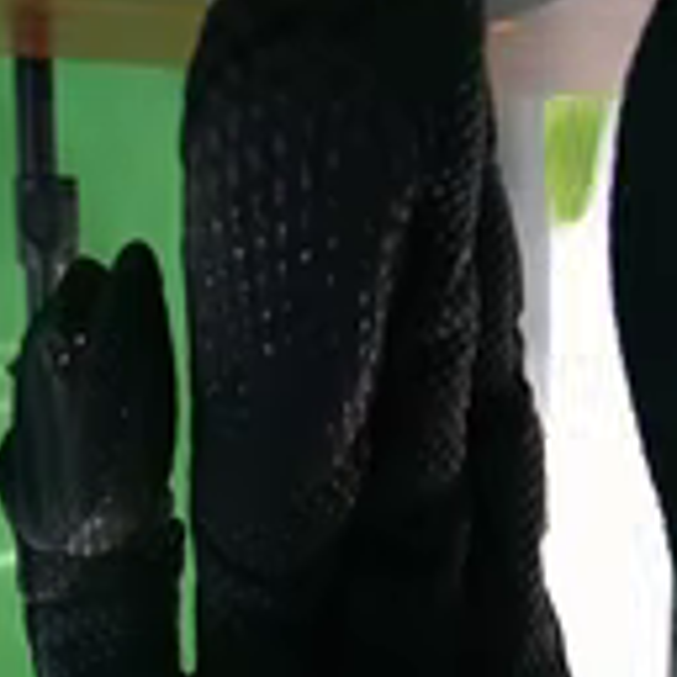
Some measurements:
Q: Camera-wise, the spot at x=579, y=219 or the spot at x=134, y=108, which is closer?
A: the spot at x=134, y=108
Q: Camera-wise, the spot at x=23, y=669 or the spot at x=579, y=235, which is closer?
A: the spot at x=23, y=669
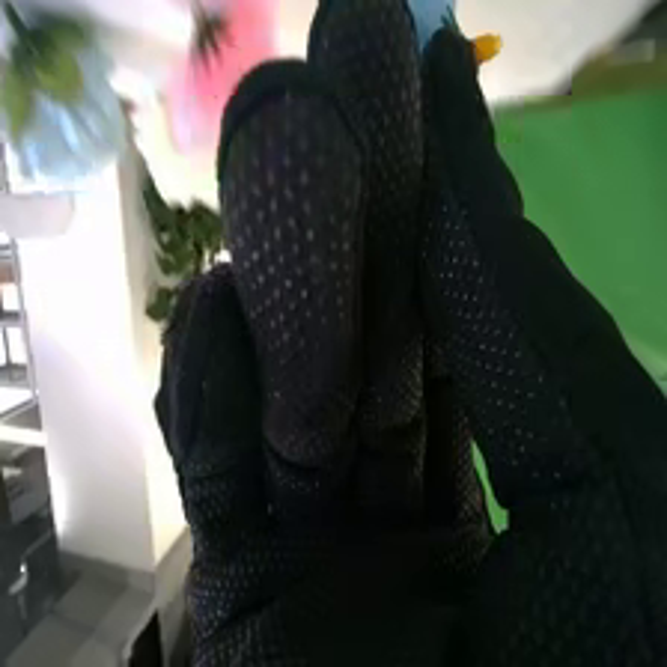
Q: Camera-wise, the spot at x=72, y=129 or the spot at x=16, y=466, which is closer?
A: the spot at x=72, y=129
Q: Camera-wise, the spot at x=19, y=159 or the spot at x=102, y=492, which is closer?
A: the spot at x=19, y=159
